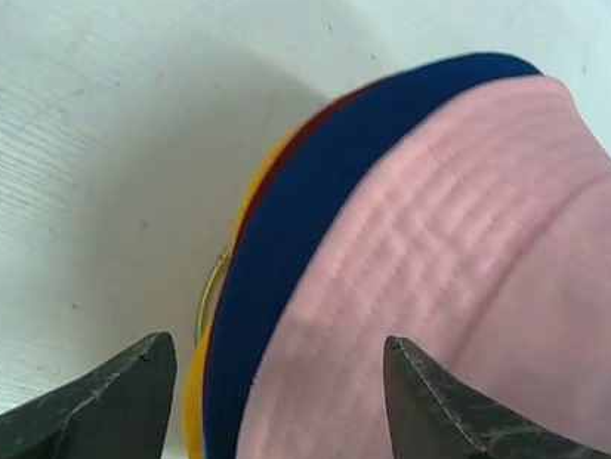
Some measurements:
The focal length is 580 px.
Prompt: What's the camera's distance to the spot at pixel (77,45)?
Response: Approximately 27.2cm.

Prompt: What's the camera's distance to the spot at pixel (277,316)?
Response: Approximately 17.7cm.

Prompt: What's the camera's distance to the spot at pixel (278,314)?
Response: Approximately 17.6cm.

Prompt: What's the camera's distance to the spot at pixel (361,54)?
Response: Approximately 37.7cm.

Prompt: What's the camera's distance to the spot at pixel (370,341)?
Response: Approximately 16.7cm.

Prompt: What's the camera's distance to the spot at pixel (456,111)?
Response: Approximately 18.6cm.

